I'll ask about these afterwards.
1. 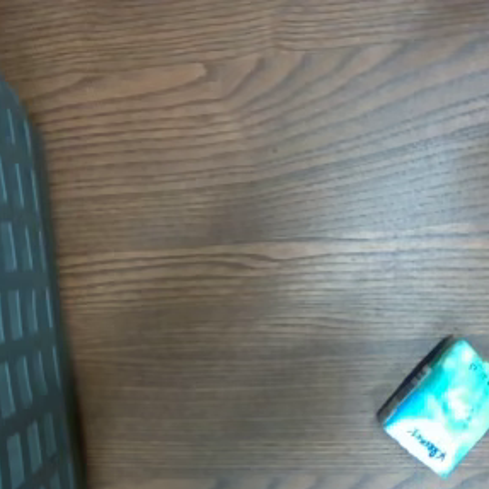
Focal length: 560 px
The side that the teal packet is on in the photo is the right.
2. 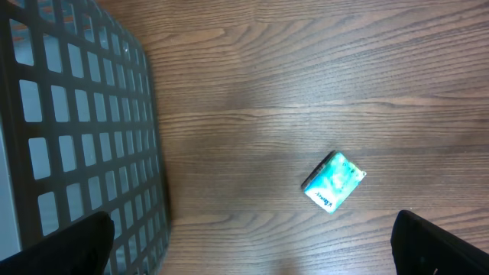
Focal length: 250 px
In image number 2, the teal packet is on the right.
